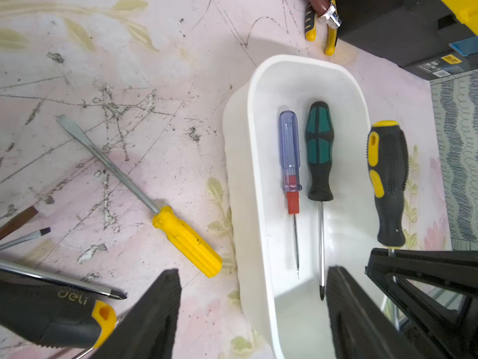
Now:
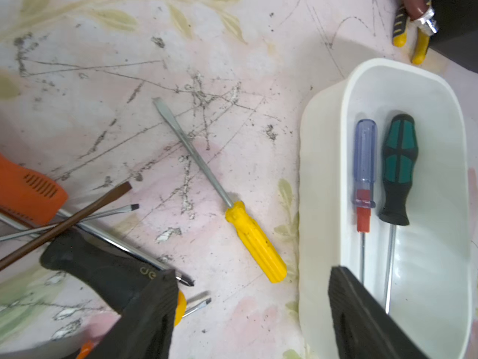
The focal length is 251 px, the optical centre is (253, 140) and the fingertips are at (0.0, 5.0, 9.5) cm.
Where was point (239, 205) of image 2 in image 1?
[165, 209]
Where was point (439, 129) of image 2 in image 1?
[349, 111]
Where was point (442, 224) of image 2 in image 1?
[363, 194]
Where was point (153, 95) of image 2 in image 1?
[56, 113]
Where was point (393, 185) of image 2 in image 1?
[315, 166]
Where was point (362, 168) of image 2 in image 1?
[287, 156]
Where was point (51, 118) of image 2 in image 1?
out of view
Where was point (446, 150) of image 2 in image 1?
[356, 129]
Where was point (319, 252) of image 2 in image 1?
[247, 239]
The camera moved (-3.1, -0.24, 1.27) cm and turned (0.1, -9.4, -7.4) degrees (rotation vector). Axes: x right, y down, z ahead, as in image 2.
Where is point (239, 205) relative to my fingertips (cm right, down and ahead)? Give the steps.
Match in image 1: (165, 209)
Lens distortion: small
With the camera's turn undone = (165, 209) rotated by (-0.1, 9.4, 7.4) degrees = (201, 198)
Parallax in x = 201 - 239 = -38 px
Pixels from centre = 201 - 253 = -52 px
Depth = (focal length · move right - pixels from centre · move ahead) / parallax = (251 · (-3.1) - (-52) · 1.27) / (-38) = (-778.1 - (-66.04)) / (-38) = -712.06 / (-38) = 18.7 cm
Right of the camera ≈ -1.1 cm
Down from the camera ≈ 4.5 cm
Offset = (right, down, depth) - fingertips = (-1.1, 4.5, 18.7) - (0.0, 5.0, 9.5) = (-1.1, -0.5, 9.2) cm
Between the fingers? no
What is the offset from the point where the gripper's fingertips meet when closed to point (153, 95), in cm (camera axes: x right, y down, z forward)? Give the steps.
Match in image 1: (56, 113)
Lens distortion: small
With the camera's turn undone = (56, 113) rotated by (-0.1, 9.4, 7.4) degrees = (120, 96)
Parallax in x = 120 - 153 = -33 px
Pixels from centre = 120 - 253 = -133 px
Depth = (focal length · move right - pixels from centre · move ahead) / parallax = (251 · (-3.1) - (-133) · 1.27) / (-33) = (-778.1 - (-168.91)) / (-33) = -609.19 / (-33) = 18.5 cm
Right of the camera ≈ -7.4 cm
Down from the camera ≈ -3.1 cm
Offset = (right, down, depth) - fingertips = (-7.4, -3.1, 18.5) - (0.0, 5.0, 9.5) = (-7.4, -8.1, 9.0) cm
Between the fingers? no
